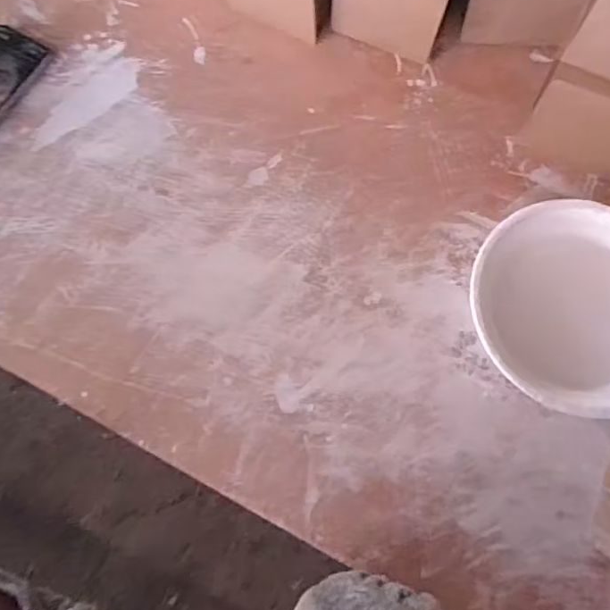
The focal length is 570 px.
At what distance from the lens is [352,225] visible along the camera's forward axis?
1.742ft

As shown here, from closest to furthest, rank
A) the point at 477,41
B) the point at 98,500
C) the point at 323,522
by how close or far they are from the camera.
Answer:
1. the point at 323,522
2. the point at 477,41
3. the point at 98,500

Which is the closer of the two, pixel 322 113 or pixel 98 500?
pixel 322 113

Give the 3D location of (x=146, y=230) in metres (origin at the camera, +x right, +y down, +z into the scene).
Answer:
(-0.152, -0.076, 0.545)

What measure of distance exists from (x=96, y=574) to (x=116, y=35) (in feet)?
3.534

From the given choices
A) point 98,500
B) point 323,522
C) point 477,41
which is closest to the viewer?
point 323,522

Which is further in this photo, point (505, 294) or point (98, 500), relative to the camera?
point (98, 500)

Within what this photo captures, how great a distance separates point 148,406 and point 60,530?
3.023 feet

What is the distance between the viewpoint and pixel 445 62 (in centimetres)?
56.0

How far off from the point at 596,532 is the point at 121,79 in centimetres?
60.6

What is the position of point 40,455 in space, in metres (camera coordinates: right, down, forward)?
(-0.570, 0.310, 1.308)

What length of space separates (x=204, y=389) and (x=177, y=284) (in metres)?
0.100

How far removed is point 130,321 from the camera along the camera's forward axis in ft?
1.735

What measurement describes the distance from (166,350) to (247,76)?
29.0 cm

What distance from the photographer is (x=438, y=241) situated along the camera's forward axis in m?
0.528

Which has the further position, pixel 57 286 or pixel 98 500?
pixel 98 500

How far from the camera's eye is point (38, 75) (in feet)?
1.878

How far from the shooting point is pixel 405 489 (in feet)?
1.603

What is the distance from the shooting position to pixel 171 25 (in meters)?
0.582

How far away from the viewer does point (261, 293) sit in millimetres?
525

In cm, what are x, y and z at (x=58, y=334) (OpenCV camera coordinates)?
(-22.3, 2.1, 53.0)

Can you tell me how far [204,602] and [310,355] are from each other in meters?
0.909

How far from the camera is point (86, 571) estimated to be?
4.108ft
